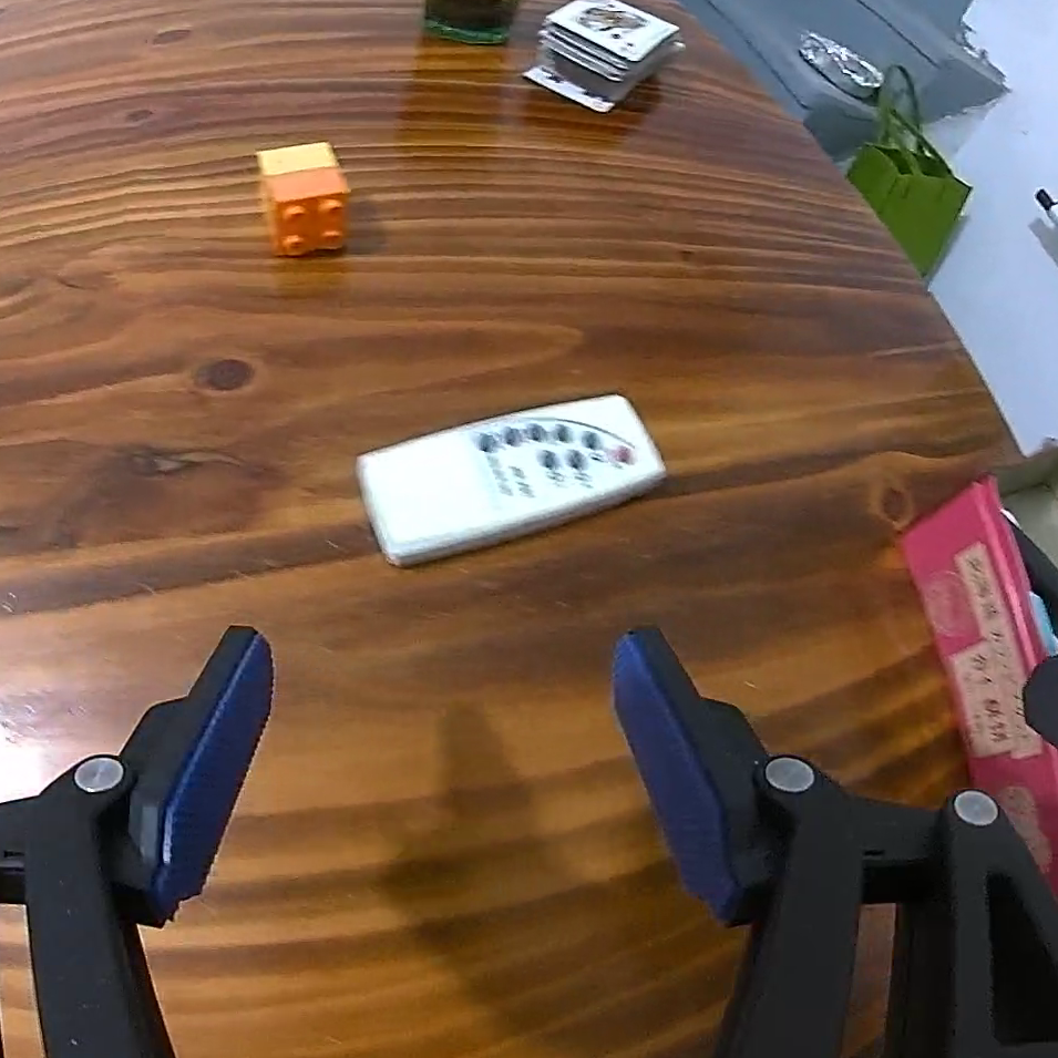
Q: If I add a logo on one half, which half keeps it off the orange cube at <304, 192>, right or left?
A: right
Q: Which way, rightward or leftward in the camera's view, must the orange cube at <304, 192> be slid to knock into the white remote?
A: rightward
